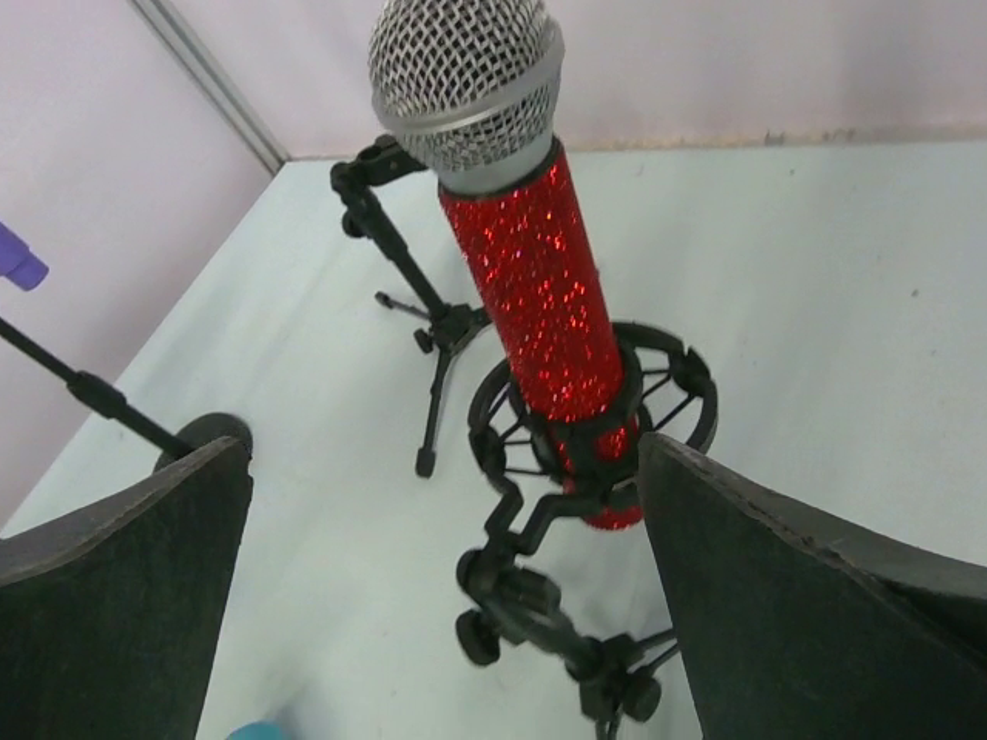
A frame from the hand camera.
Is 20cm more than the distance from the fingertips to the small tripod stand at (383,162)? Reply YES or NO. NO
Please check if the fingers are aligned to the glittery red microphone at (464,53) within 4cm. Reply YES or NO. NO
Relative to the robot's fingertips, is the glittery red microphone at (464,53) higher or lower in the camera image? In the camera image, the glittery red microphone at (464,53) appears higher than the robot's fingertips.
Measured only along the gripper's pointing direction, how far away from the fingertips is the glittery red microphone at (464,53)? I'd say 2.9in.
